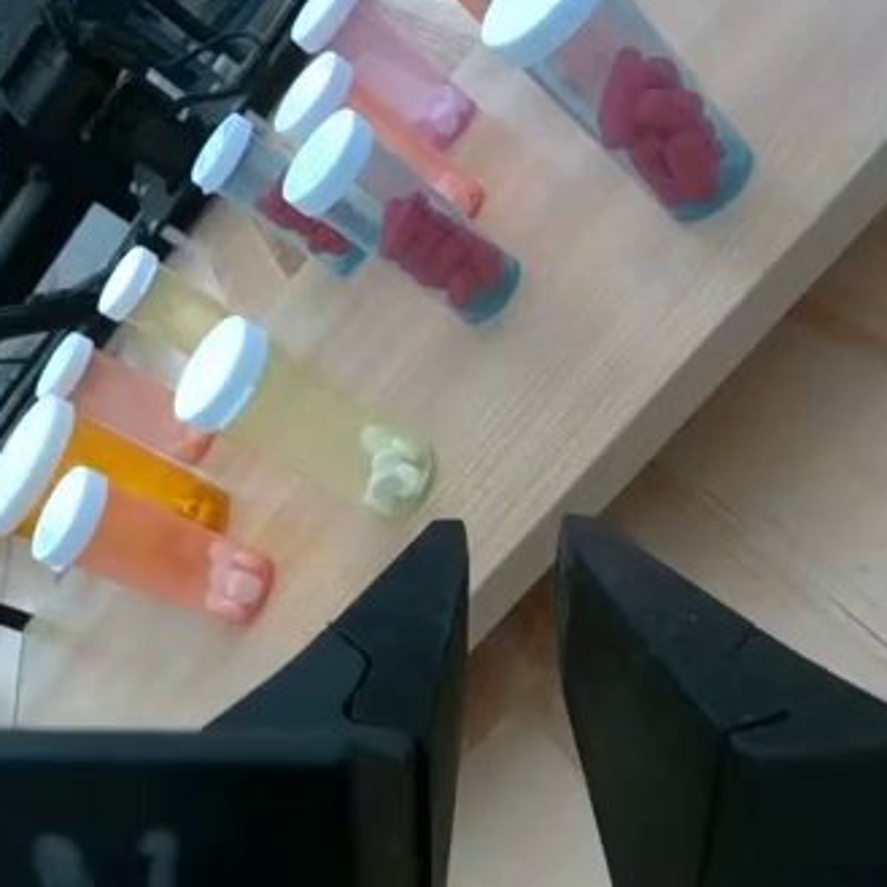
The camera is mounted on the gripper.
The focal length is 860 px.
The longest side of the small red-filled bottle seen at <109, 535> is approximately 7 cm.
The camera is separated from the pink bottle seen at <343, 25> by 27 cm.
